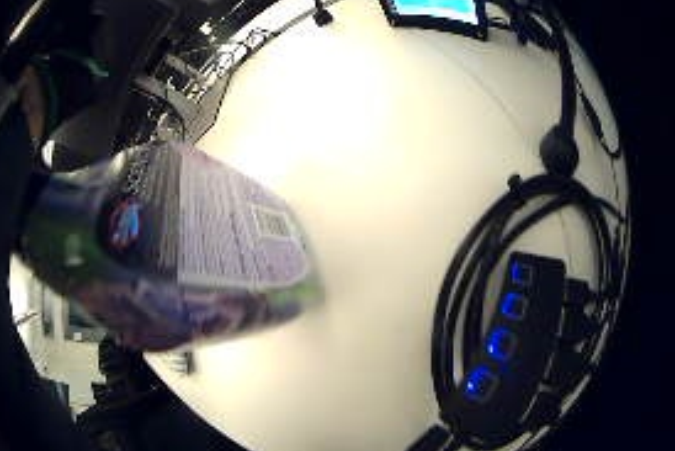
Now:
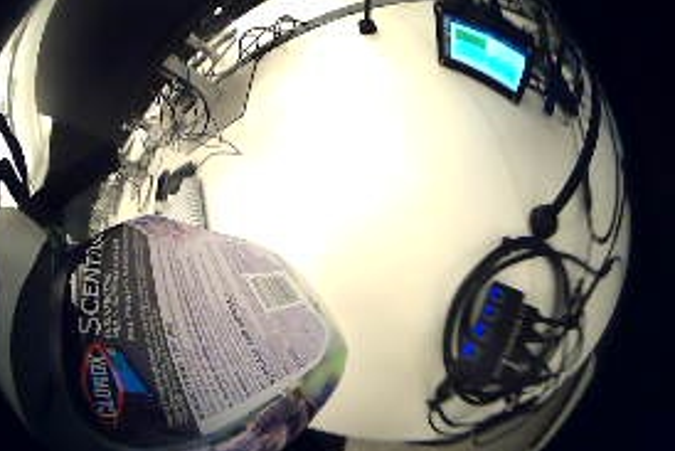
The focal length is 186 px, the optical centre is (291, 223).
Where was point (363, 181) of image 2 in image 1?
[314, 158]
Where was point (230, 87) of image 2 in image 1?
[206, 103]
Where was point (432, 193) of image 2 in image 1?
[401, 152]
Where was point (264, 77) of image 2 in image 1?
[237, 87]
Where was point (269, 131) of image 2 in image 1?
[232, 134]
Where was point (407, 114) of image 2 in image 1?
[363, 79]
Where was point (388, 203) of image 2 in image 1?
[343, 177]
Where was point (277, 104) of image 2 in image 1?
[241, 108]
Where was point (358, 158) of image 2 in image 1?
[309, 136]
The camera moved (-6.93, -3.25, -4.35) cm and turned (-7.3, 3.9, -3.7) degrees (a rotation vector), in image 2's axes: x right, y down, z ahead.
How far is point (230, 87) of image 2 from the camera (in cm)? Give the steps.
Same point in image 1: (206, 103)
Lens distortion: too large to triangulate
Depth by eye ≈ 40.2 cm
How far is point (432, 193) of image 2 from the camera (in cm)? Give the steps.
Same point in image 1: (401, 152)
Lens distortion: too large to triangulate
Depth by eye ≈ 16.5 cm
